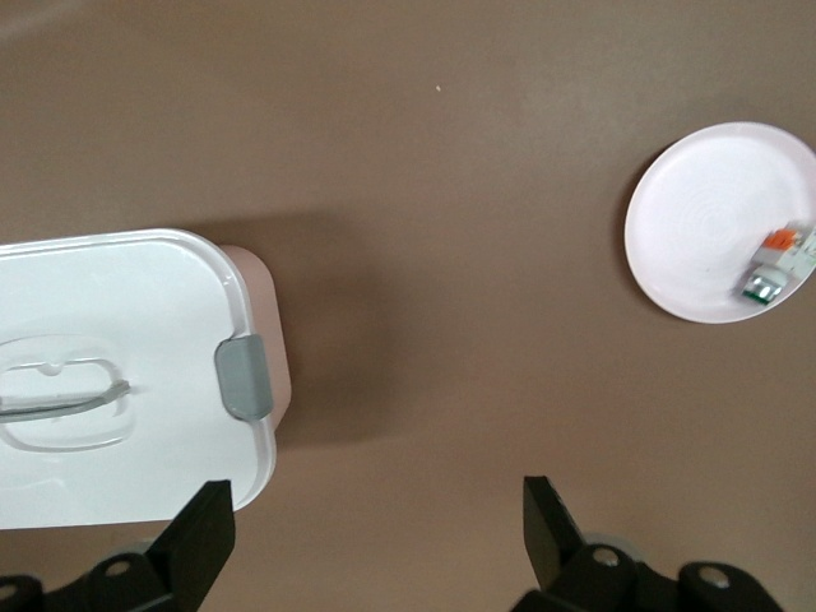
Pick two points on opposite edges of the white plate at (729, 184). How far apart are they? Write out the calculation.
Actual size ≈ 18.5 cm
Opposite edges: (720, 125), (720, 323)
Apparent size = 323 - 125 = 198 px
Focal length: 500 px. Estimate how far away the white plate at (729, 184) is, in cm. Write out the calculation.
Distance = focal length * actual size / apparent size = 500 * 18.5 / 198 = 46.7 cm
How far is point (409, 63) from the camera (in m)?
0.465
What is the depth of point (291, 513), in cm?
57.4
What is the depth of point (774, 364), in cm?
49.6
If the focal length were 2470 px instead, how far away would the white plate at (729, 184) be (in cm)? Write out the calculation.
Distance = focal length * actual size / apparent size = 2470 * 18.5 / 198 = 230.8 cm
